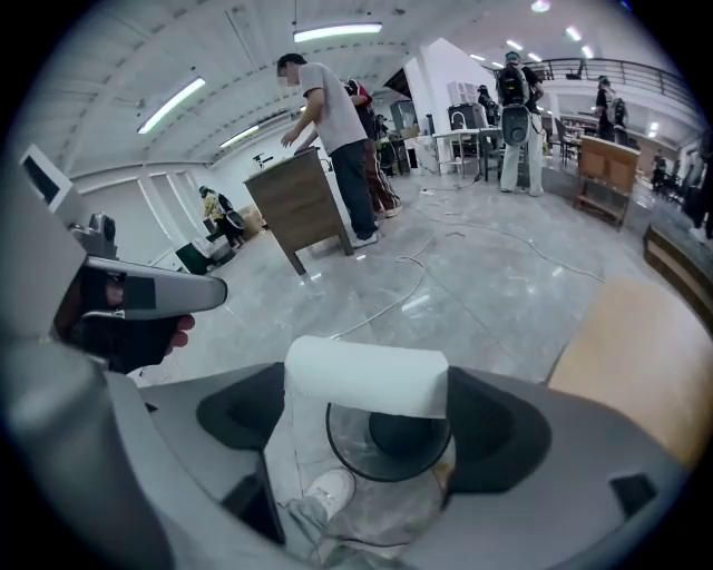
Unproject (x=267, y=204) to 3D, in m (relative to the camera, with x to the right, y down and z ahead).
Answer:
(-0.554, -0.479, 0.862)

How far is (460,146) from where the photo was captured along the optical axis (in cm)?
194.3

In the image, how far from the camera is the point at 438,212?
139.5 cm

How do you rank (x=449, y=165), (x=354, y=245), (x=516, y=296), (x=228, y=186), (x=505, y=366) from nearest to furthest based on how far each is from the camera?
1. (x=505, y=366)
2. (x=516, y=296)
3. (x=354, y=245)
4. (x=449, y=165)
5. (x=228, y=186)

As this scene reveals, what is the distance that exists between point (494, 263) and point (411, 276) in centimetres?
46.5

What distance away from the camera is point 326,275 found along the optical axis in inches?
43.99

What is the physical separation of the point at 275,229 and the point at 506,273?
4.369 feet

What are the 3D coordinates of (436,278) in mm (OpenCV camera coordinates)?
(380, -32, 814)

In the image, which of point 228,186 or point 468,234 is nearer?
point 468,234

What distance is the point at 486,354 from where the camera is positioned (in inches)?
18.88

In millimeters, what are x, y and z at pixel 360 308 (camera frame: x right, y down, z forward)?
(-6, 116, 812)

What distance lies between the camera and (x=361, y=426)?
439 mm

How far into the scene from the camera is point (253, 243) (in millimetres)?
2643

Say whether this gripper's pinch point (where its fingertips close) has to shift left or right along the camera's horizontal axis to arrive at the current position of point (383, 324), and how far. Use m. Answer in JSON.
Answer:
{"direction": "right", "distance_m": 0.103}

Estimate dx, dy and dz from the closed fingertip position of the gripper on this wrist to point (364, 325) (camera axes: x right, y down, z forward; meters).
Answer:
(0.022, 0.127, 0.625)

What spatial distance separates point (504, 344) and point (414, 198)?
6.105 feet

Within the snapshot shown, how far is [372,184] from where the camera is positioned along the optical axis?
1436 millimetres

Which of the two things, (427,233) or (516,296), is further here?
(427,233)

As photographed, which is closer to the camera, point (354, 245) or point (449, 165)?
point (354, 245)

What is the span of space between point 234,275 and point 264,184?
1.470 meters

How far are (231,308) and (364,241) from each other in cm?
124.6

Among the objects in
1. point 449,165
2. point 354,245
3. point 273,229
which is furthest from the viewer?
point 449,165

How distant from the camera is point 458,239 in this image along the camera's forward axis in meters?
1.002

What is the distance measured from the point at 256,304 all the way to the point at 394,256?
41.13 inches

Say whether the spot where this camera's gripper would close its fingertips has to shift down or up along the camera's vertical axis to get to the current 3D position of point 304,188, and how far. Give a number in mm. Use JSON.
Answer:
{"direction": "up", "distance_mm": 615}

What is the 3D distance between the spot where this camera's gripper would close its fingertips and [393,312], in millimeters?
656

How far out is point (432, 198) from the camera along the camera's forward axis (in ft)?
5.538
